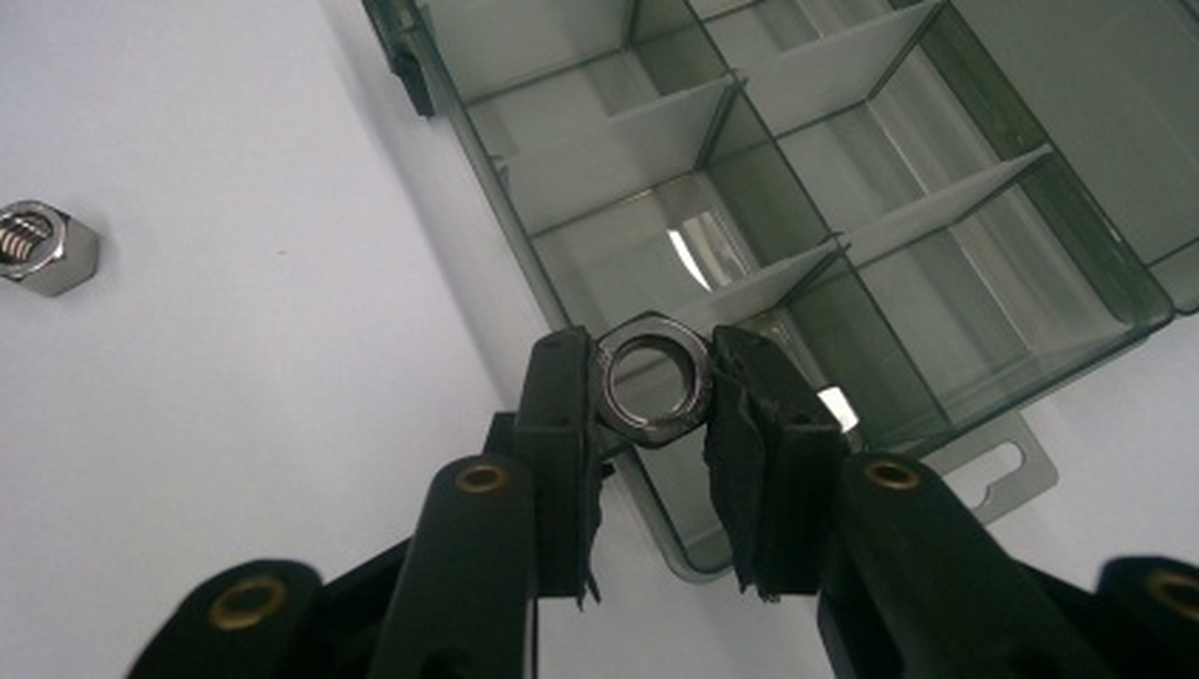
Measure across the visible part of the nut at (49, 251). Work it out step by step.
Actual size ≈ 2.3 cm
Edges: (49, 207), (49, 295)
Size in pixels = 295 − 207 = 88 px
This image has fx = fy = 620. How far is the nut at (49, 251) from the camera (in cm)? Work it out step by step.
Distance = focal length × actual size / size in pixels = 620 × 2.3 / 88 = 16.2 cm
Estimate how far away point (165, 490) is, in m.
0.152
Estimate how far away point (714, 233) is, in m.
0.182
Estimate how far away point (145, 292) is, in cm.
16.5
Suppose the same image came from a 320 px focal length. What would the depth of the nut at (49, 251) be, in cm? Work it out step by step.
Distance = focal length × actual size / size in pixels = 320 × 2.3 / 88 = 8.4 cm
